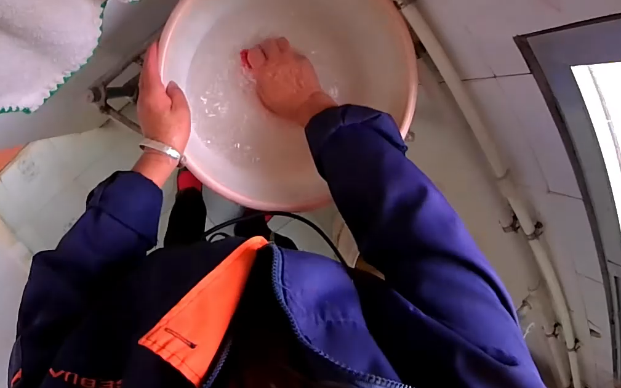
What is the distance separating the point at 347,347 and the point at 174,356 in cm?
11.0

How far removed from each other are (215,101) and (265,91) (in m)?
0.074

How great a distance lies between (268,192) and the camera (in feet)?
1.695

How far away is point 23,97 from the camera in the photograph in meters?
0.310

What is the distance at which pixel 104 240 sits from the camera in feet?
1.170

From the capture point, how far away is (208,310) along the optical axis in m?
0.225

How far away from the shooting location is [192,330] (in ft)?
0.689

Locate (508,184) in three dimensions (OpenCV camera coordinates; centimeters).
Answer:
(30.8, -0.2, 53.5)

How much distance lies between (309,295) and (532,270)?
0.631m

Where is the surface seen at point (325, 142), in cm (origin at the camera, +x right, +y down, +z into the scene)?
(1.8, -6.2, 45.5)

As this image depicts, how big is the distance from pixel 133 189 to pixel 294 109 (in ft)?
0.788

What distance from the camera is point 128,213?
1.208 feet

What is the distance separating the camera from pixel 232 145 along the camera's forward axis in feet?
1.758

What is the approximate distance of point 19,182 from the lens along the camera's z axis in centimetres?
112.5

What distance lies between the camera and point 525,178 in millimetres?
514

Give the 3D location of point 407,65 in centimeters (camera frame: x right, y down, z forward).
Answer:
(13.1, -16.2, 46.5)
